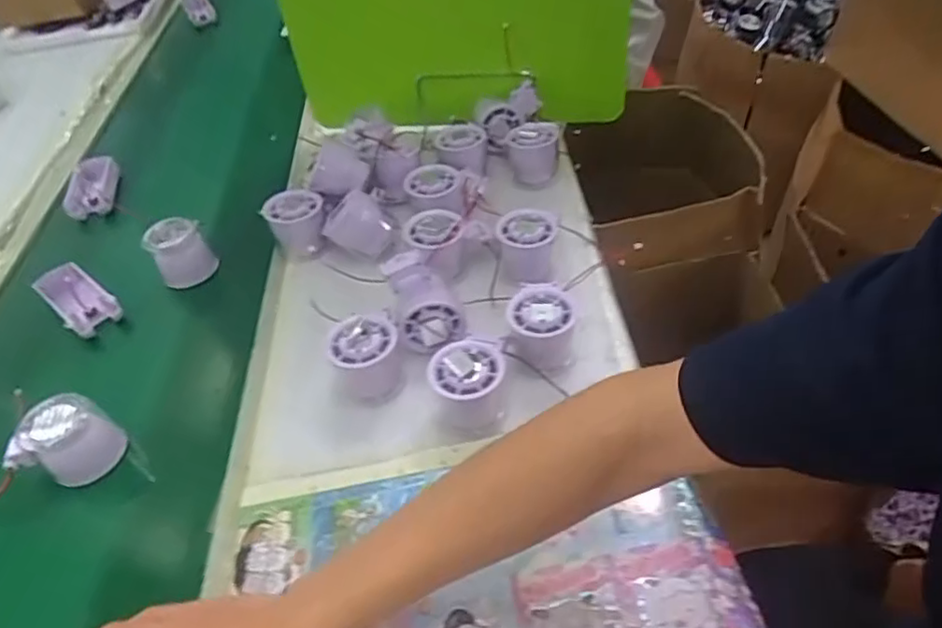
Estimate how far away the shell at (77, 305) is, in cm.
65.5
